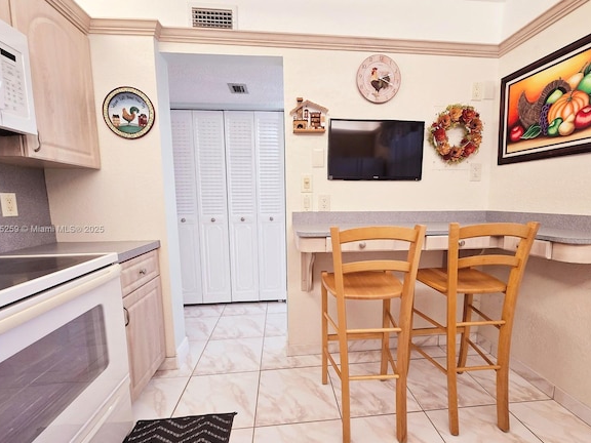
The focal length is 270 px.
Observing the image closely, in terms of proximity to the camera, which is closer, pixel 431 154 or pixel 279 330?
pixel 431 154

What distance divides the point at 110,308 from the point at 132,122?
1.18 m

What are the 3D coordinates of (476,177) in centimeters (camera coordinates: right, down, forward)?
(137, -33, 204)

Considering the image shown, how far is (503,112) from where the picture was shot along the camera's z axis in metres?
1.93

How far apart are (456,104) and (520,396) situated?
195cm

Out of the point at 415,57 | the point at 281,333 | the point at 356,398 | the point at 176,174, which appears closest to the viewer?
the point at 356,398

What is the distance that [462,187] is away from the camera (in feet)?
6.72

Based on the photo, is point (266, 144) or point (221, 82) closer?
point (221, 82)

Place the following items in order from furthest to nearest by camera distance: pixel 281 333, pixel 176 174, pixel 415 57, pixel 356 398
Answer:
pixel 176 174 > pixel 281 333 > pixel 415 57 > pixel 356 398

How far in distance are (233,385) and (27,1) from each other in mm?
2250

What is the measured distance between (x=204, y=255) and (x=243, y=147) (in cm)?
124

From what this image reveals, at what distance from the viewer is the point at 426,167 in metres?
2.02

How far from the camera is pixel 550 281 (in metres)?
1.57

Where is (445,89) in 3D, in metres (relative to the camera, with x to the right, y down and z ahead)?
(1.09, -0.95, 1.99)

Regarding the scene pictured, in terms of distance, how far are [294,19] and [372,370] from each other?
246 centimetres

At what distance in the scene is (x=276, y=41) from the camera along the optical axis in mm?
1870

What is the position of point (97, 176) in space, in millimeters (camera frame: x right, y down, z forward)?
(-1277, -284, 1793)

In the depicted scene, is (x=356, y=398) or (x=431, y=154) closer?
(x=356, y=398)

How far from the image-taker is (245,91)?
104 inches

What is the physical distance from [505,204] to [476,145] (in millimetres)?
477

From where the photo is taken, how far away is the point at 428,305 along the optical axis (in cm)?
210

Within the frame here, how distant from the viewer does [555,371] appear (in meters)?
1.53

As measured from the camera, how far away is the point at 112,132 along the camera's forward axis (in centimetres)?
177
